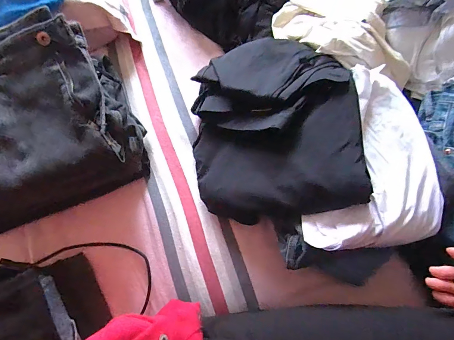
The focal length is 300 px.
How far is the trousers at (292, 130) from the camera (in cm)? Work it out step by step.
Edge pixels: (281, 39), (281, 217)
True span ≈ 29.6 cm
Span in the image = 217 − 39 = 178 px
Distance = focal length × true span ÷ span in the image = 300 × 29.6 ÷ 178 = 49.9 cm
